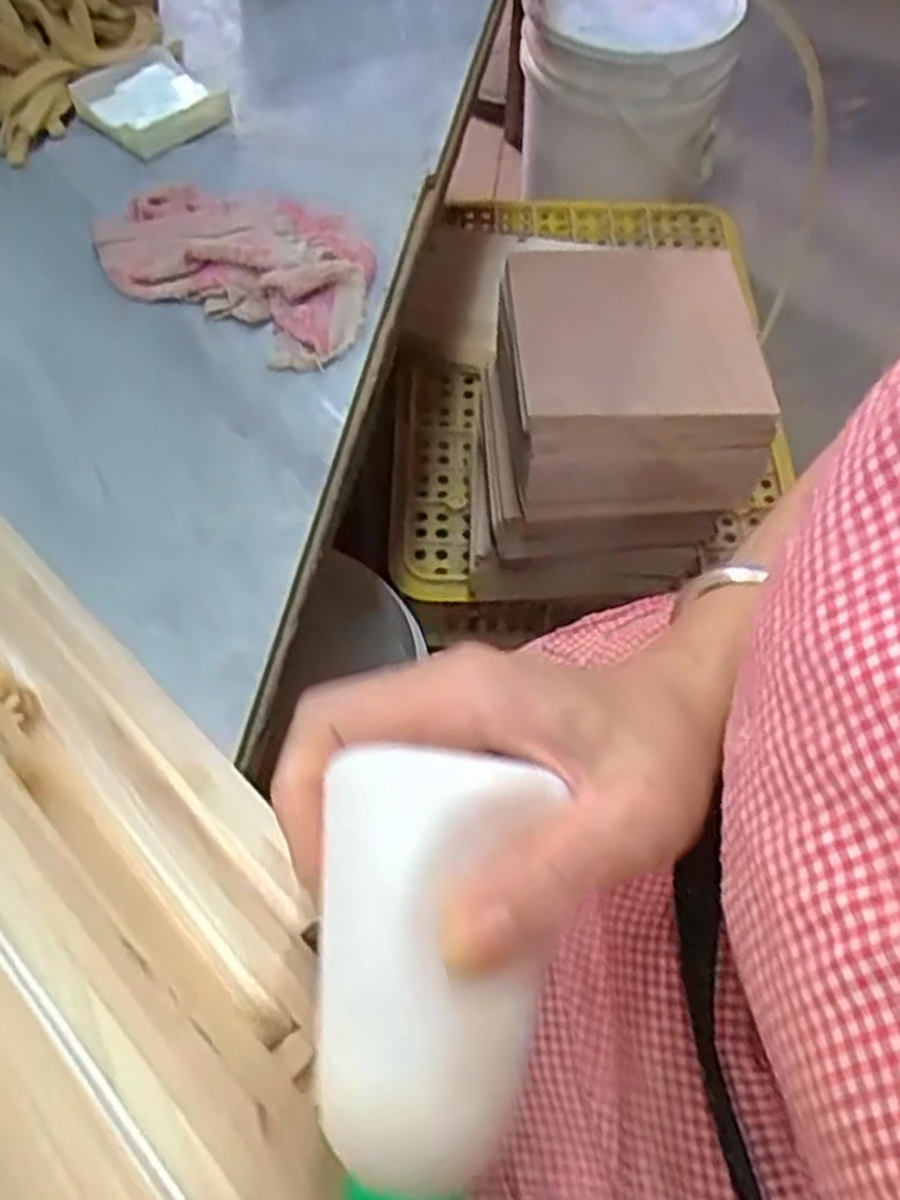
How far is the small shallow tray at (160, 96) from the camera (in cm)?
58.9
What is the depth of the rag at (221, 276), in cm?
51.0
